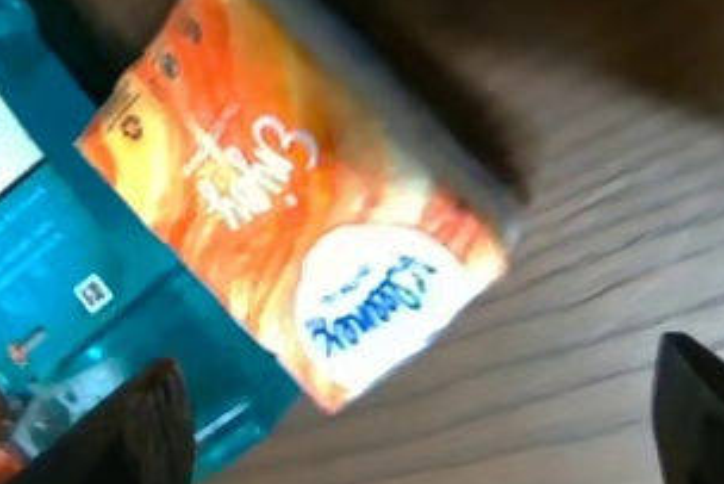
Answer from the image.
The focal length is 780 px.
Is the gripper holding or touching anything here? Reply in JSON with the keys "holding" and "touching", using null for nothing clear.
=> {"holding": null, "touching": null}
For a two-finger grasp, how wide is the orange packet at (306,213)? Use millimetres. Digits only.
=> 70
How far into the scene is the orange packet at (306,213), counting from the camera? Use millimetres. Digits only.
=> 130
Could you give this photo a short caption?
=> Tissue pack and teal package on wood
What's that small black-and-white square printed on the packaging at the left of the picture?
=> A QR code
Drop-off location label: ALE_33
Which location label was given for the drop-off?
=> The drop-off location label is ALE_33.
